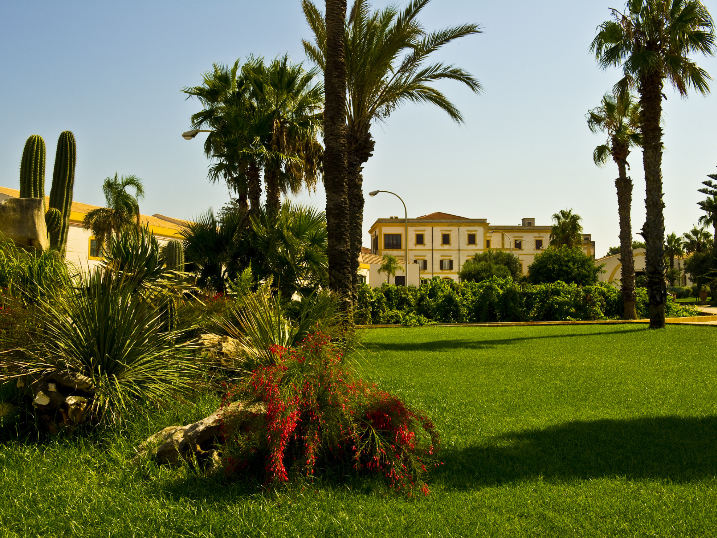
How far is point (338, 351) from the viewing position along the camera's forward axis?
17.0 feet

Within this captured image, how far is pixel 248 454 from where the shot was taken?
4.44 metres

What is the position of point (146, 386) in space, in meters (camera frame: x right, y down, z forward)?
(-2.19, 1.21, 5.90)

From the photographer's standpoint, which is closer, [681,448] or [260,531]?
[260,531]

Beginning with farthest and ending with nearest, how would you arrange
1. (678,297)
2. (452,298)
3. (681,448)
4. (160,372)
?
(678,297) → (452,298) → (160,372) → (681,448)

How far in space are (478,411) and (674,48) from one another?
1574cm

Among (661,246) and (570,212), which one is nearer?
(661,246)

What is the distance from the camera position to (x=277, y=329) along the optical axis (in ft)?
22.6

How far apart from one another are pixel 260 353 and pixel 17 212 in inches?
262

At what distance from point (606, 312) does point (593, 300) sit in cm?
114

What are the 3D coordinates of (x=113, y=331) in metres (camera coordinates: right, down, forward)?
(-2.54, 0.64, 5.91)

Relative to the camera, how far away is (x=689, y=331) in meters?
16.1

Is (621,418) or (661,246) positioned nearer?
(621,418)

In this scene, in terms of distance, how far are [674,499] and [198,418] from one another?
4.21m

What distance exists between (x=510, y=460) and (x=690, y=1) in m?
17.8

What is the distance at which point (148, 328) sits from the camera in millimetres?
6405

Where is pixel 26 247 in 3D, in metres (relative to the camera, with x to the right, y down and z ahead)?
(-5.95, -0.39, 10.22)

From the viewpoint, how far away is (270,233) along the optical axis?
41.6 ft

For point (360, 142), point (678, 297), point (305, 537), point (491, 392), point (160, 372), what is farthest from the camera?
point (678, 297)

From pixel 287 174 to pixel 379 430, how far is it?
1720 centimetres

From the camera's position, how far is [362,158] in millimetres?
15726

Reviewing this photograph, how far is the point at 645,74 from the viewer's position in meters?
17.6

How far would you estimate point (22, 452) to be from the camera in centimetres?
503
